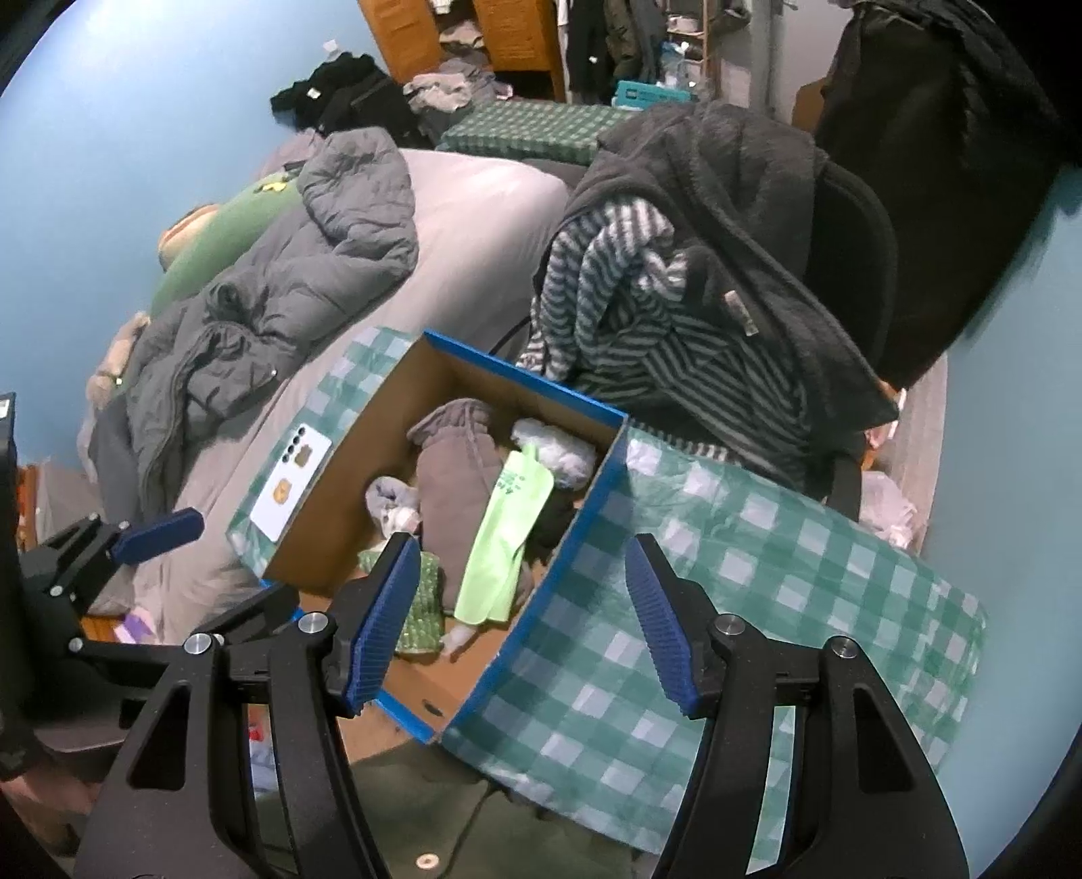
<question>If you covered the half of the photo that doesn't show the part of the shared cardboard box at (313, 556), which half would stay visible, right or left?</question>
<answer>Left.</answer>
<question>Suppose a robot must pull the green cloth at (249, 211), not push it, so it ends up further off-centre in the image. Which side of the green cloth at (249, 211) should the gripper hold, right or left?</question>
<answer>Left.</answer>
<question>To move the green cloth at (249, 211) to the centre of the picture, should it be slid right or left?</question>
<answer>Right.</answer>
